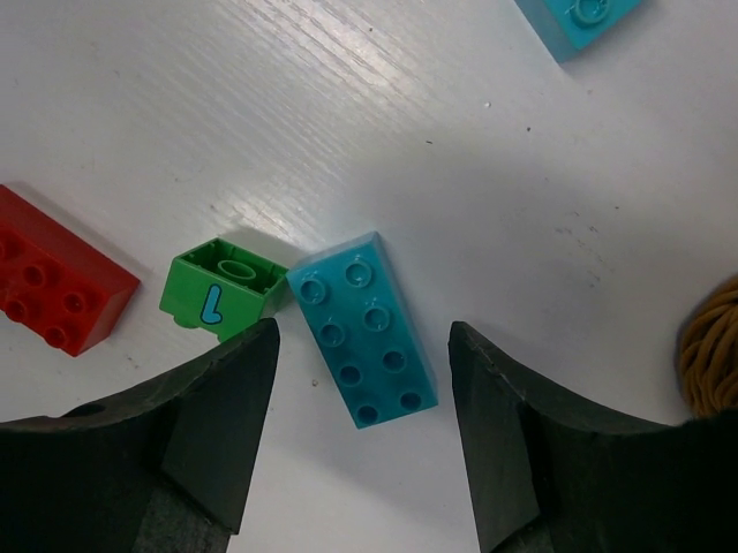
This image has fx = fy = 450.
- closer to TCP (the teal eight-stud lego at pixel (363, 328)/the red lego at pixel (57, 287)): the teal eight-stud lego
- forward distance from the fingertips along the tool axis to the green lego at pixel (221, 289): 0.5 cm
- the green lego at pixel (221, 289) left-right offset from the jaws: left: 4.4 cm
